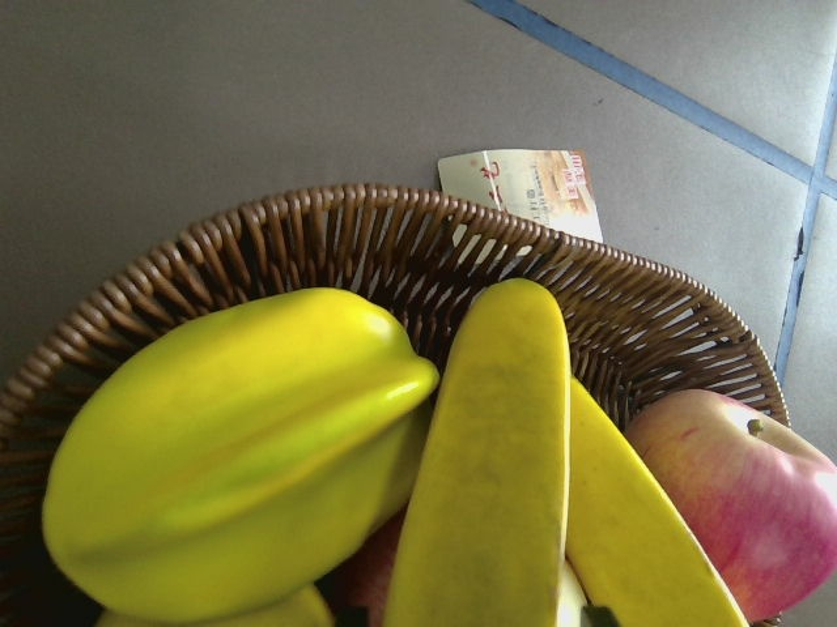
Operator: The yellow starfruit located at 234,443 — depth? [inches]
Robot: ~5.2 inches.
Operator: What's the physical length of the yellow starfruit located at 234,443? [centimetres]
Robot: ~9.8 centimetres.
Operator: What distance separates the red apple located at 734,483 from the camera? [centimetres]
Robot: ~20.2 centimetres.
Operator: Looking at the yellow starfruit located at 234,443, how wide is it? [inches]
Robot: ~2.7 inches.
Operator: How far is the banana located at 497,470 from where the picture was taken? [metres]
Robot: ~0.137 metres.
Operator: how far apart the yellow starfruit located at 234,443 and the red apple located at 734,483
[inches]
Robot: ~6.5 inches.
